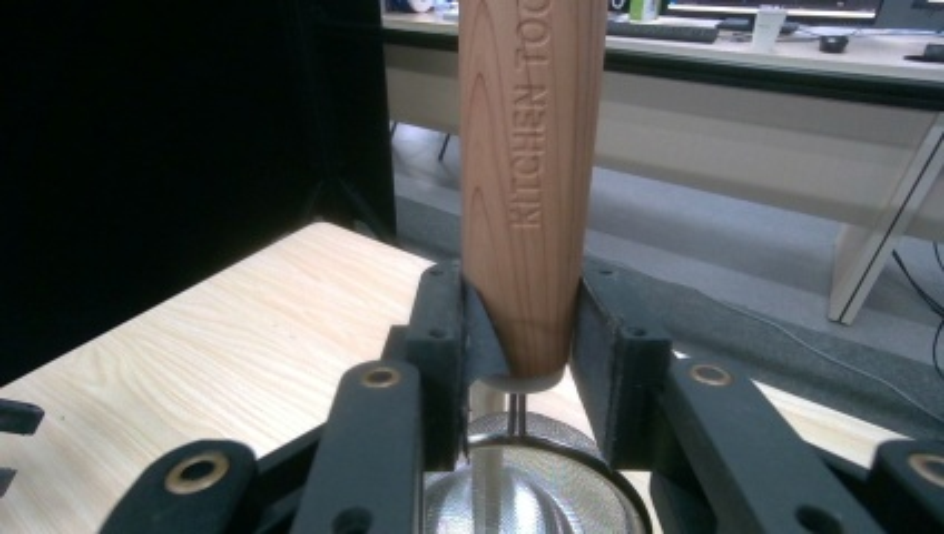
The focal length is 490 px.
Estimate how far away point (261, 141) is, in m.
1.416
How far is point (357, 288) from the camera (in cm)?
60.9
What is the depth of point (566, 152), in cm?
8.3
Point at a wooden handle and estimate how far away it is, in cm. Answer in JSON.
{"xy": [528, 38], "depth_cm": 7.6}
